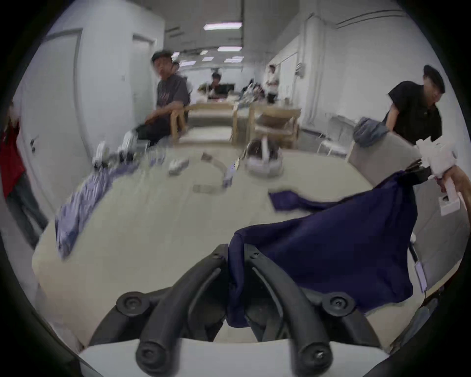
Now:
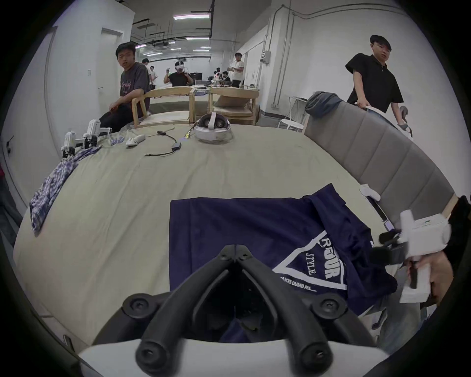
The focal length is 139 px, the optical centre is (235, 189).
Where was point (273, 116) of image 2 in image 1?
[309, 132]
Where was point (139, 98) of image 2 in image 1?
[179, 112]
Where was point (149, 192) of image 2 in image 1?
[205, 241]
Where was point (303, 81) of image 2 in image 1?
[338, 96]
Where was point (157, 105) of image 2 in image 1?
[195, 118]
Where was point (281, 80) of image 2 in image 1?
[316, 95]
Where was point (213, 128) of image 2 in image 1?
[268, 162]
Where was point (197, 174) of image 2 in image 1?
[256, 221]
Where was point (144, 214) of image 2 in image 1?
hidden
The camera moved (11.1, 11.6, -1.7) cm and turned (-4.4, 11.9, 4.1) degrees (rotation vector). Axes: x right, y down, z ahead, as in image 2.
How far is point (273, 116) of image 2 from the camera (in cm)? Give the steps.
Match in image 1: (309, 132)
Lens distortion: too large to triangulate
Depth by eye ~ 340.6 cm
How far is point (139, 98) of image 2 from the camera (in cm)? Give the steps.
Match in image 1: (179, 112)
Lens distortion: too large to triangulate
Depth by eye ~ 87.3 cm
